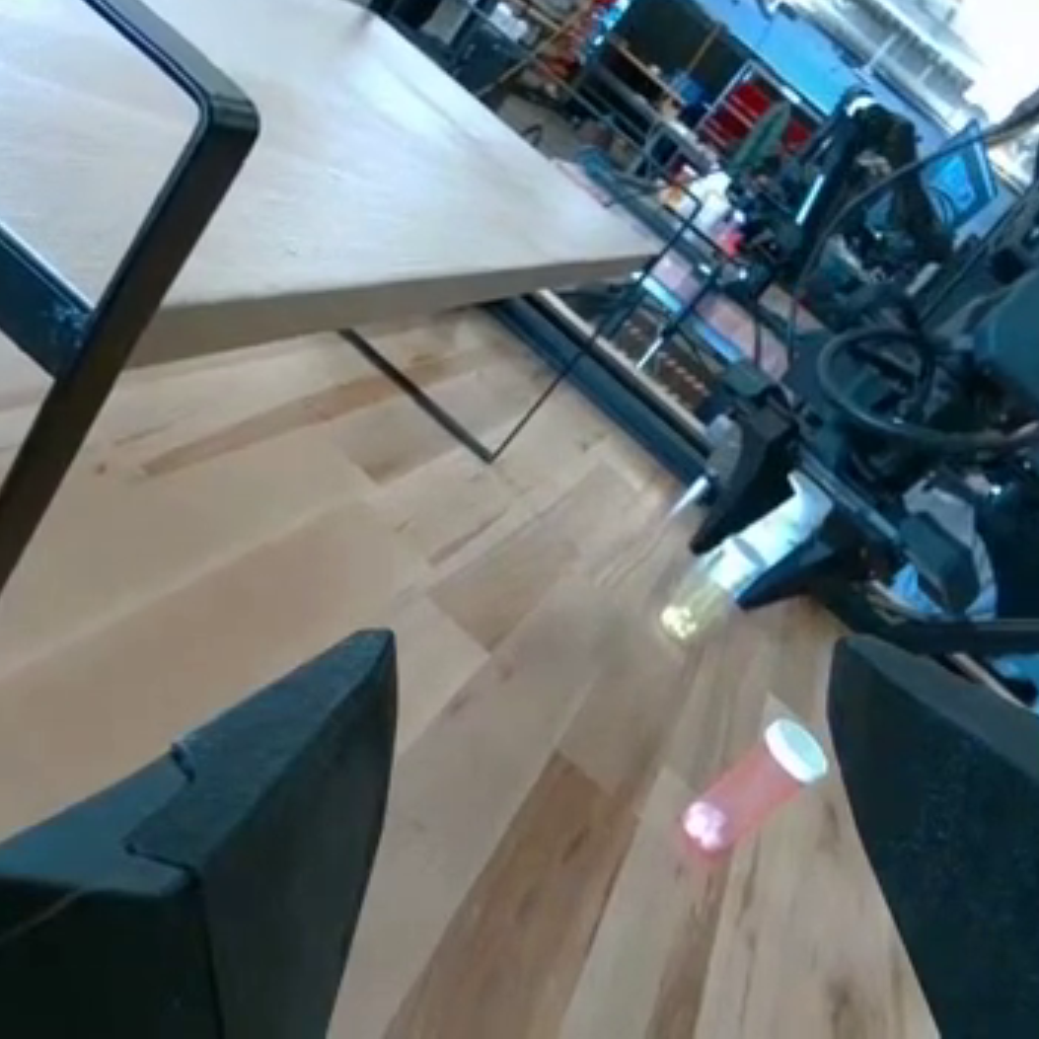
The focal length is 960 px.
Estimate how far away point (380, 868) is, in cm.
28.5
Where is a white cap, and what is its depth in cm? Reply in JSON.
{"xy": [791, 744], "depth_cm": 37.4}
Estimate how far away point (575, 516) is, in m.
0.561
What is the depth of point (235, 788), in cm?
6.8
